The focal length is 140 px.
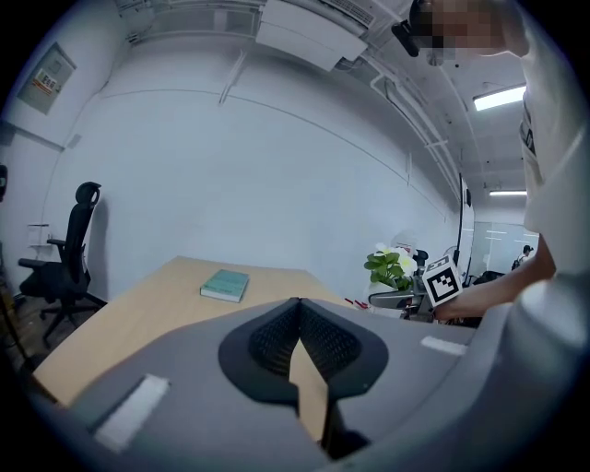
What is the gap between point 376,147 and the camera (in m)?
1.42

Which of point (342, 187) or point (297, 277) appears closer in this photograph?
point (297, 277)

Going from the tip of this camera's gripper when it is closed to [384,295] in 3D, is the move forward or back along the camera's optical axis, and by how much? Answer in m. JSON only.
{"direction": "forward", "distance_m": 0.143}

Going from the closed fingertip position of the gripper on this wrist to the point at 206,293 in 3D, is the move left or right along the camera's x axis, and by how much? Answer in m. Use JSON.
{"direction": "left", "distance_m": 0.362}

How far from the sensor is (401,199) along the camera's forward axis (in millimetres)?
1675

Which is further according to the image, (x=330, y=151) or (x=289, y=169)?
(x=330, y=151)

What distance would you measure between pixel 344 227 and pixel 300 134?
3.130 feet

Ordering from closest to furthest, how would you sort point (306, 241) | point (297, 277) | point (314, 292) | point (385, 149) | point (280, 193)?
point (314, 292) → point (297, 277) → point (280, 193) → point (306, 241) → point (385, 149)

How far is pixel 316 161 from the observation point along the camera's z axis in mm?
1150

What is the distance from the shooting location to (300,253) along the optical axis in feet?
3.85

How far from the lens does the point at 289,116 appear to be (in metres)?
1.02

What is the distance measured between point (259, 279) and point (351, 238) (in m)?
1.01

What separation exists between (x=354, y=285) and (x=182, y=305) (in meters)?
1.55

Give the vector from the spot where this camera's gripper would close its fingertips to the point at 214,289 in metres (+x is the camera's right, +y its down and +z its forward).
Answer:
(-0.334, 0.163, 0.380)

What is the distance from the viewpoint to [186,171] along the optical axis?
2.625 ft

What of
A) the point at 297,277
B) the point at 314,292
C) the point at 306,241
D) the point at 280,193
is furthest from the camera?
the point at 306,241

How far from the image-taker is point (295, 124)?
1045mm

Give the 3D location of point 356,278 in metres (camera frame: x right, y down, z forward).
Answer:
(0.677, 0.494, 1.457)

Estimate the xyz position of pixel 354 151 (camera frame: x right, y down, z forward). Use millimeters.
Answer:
(625, -893, 1299)

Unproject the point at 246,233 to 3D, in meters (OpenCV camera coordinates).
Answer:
(-0.367, -0.010, 1.001)

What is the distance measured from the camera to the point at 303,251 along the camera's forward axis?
118.3 centimetres

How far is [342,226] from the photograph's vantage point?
1309 mm

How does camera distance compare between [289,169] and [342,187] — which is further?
[342,187]

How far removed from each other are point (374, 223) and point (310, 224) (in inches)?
33.23

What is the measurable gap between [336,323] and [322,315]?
1.1 cm

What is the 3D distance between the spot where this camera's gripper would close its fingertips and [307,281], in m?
0.83

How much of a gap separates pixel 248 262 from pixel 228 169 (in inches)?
28.11
